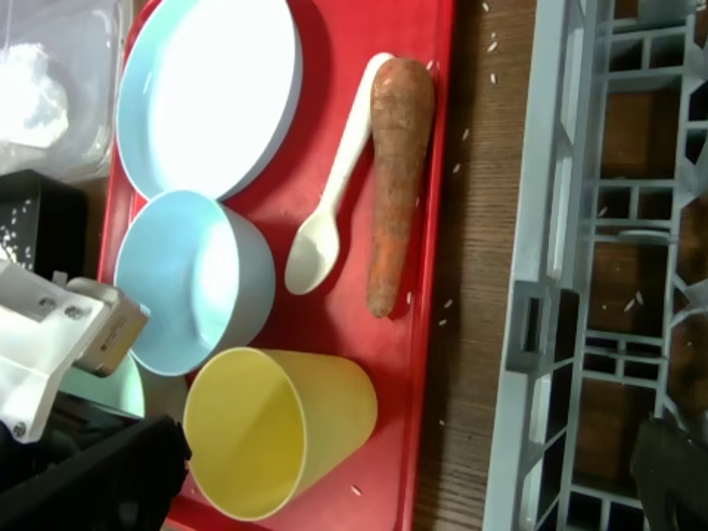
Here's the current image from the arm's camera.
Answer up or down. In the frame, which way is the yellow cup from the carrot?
down
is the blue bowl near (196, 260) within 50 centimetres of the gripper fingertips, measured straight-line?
yes
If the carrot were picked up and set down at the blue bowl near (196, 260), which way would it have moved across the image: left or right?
left
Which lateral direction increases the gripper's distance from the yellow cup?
right
